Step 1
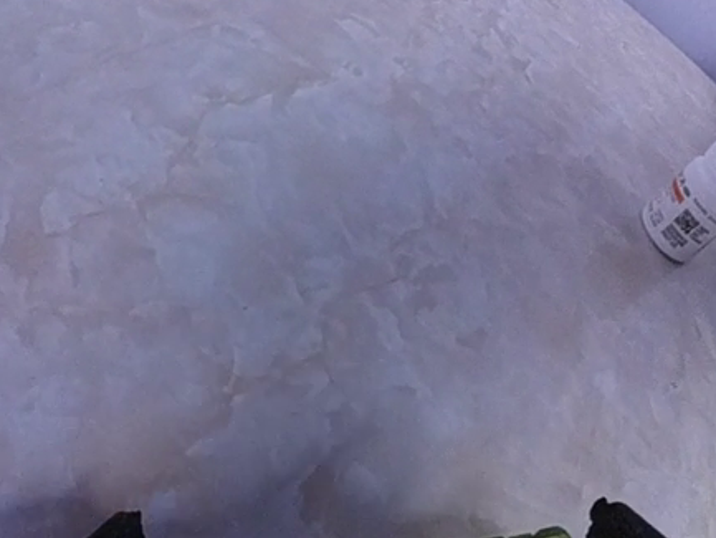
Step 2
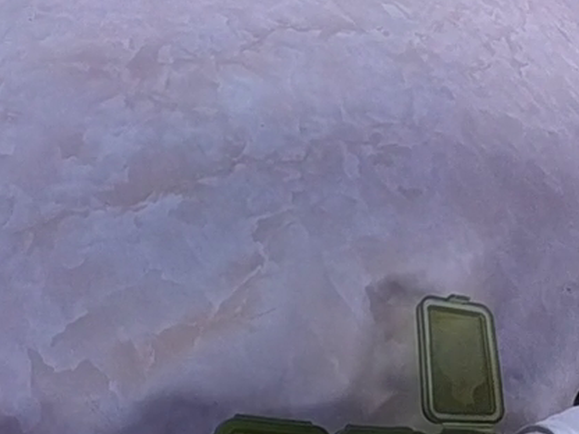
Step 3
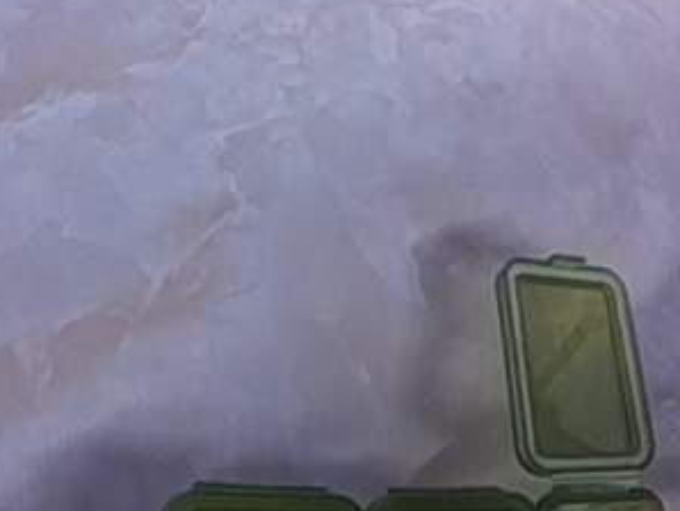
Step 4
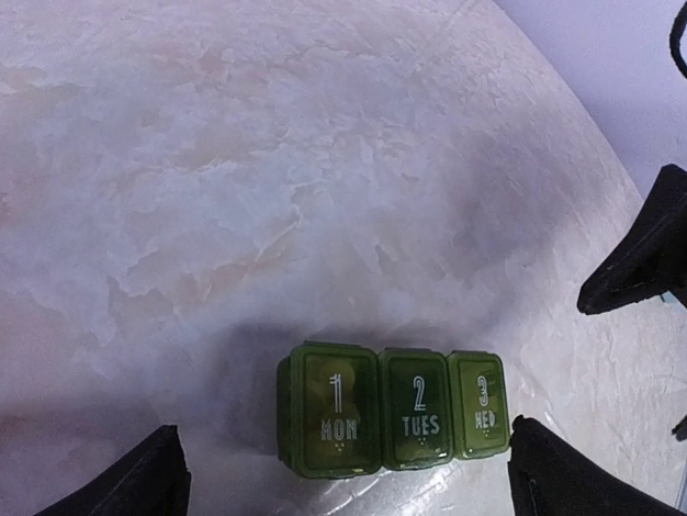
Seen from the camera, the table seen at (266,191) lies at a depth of 0.16 m.
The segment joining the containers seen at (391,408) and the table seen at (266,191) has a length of 0.10 m.
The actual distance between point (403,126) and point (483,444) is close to 0.18 m.
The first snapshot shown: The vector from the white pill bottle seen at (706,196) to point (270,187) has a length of 0.18 m.
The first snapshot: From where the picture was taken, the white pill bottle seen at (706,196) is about 0.22 m away.
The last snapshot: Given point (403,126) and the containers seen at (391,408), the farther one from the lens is point (403,126).
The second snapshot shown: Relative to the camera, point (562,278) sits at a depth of 0.21 m.
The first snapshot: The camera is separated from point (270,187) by 0.17 m.
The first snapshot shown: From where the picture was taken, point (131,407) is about 0.12 m away.
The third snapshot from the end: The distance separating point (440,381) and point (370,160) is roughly 0.10 m.
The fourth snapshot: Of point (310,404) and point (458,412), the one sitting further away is point (458,412).
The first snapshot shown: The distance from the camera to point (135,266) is 0.13 m.
